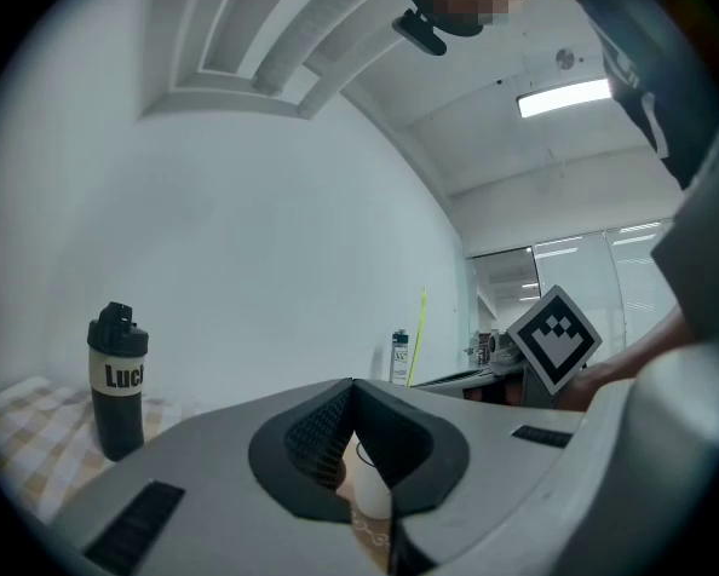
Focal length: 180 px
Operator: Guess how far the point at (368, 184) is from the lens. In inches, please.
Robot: 35.4 in.
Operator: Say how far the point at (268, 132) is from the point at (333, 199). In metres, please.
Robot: 0.367 m.
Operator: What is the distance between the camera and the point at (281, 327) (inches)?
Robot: 19.7 in.
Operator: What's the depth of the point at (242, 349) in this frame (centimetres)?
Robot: 41.5 cm.
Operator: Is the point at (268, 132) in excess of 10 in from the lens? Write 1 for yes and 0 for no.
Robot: 1
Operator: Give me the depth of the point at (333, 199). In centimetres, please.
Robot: 70.6 cm.
